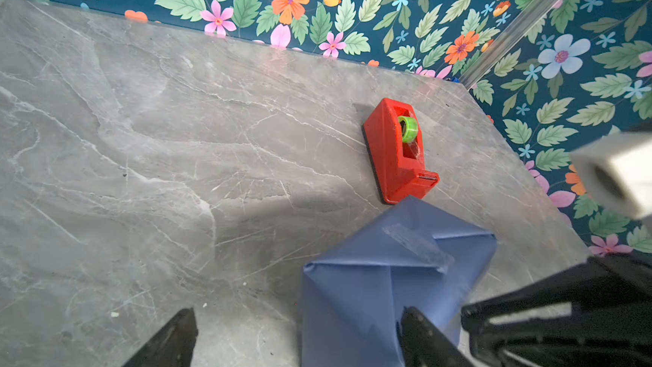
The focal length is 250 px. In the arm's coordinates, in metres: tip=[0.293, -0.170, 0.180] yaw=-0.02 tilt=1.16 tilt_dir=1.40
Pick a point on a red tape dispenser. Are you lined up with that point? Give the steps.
Red tape dispenser: at (392, 131)
Going straight down, the gripper lands at: (232, 363)
Gap right in the picture ~ 0.186 m
Gap up in the picture ~ 0.271 m
Picture right, in the arm's axes = (cos(yaw), sin(yaw)) = (cos(-0.02), sin(-0.02)) = (1.000, -0.020)
Picture up, in the arm's axes = (-sin(yaw), cos(yaw)) = (0.020, 1.000)
Move = gap right * picture right + gap up * picture up = 0.186 * (1.000, -0.020) + 0.271 * (0.020, 1.000) = (0.191, 0.267) m
Target = tip + move = (0.293, -0.170) + (0.191, 0.267) = (0.484, 0.097) m
Distance to move = sqrt(0.191**2 + 0.267**2) = 0.328 m
Lined up (within 0.02 m)? 0.328 >= 0.02, so no
